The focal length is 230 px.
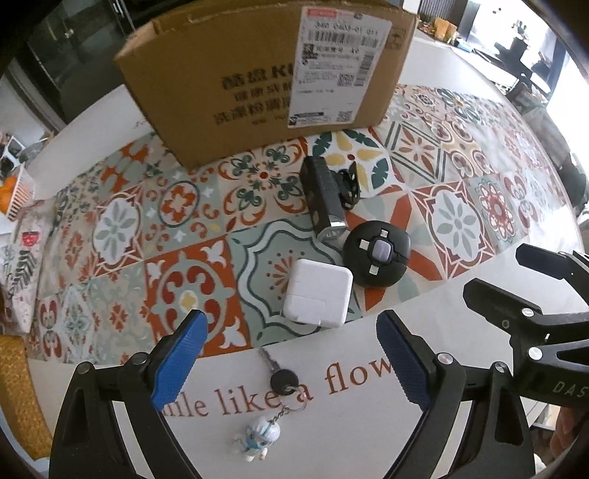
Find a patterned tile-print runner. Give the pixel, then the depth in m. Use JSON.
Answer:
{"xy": [191, 280], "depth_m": 0.185}

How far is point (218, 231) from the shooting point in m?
0.197

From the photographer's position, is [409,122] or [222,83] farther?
[409,122]

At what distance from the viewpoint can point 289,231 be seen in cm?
19.5

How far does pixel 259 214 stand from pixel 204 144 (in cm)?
9.0

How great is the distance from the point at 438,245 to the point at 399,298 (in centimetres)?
6.9

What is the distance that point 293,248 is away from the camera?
19.1cm

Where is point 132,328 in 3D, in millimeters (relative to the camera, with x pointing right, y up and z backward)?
(-157, -77, -173)

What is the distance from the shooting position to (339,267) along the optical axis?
15.7 centimetres

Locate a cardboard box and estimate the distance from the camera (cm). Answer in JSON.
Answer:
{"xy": [239, 92], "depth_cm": 14.5}

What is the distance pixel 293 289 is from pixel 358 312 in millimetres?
63

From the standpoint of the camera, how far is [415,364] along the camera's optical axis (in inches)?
2.69

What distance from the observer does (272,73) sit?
135 mm

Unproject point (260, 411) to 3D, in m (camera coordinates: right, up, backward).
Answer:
(-0.026, -0.134, -0.153)

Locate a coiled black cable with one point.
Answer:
(350, 184)

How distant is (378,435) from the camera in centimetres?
14.1

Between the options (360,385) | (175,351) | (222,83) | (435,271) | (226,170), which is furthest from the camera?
(226,170)

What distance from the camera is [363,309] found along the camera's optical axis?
0.574 ft

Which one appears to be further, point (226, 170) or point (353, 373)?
point (226, 170)

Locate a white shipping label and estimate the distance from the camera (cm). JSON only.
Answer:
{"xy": [339, 63], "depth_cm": 13.5}

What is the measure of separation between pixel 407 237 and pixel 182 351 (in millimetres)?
172
